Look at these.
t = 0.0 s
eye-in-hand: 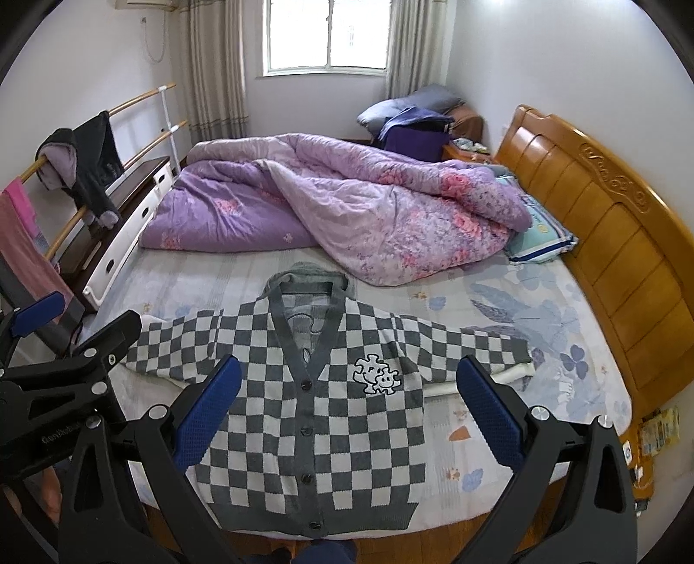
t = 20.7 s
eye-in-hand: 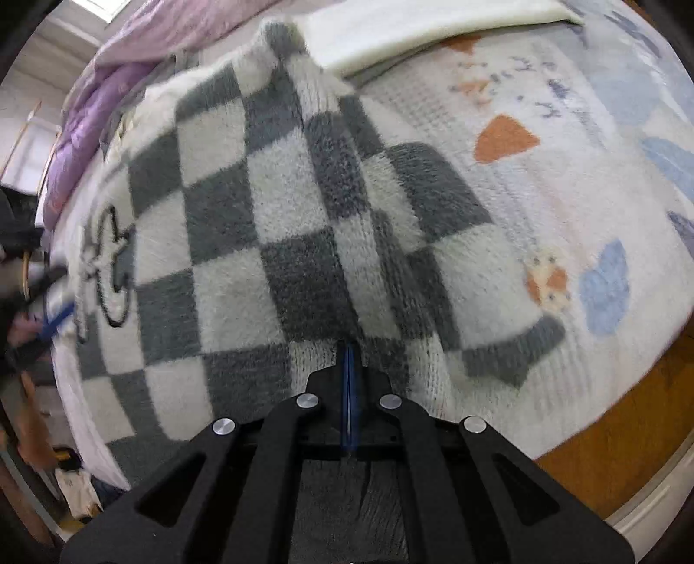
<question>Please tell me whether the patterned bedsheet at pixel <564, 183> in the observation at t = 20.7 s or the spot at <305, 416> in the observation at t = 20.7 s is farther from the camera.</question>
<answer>patterned bedsheet at pixel <564, 183> in the observation at t = 20.7 s</answer>
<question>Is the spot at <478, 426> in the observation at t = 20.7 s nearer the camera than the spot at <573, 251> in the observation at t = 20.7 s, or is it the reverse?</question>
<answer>spot at <478, 426> in the observation at t = 20.7 s</answer>
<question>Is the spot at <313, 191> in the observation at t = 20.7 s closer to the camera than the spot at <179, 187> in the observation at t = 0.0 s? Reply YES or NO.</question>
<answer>YES</answer>
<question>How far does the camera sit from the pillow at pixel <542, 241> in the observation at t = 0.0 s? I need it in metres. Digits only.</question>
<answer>0.936</answer>
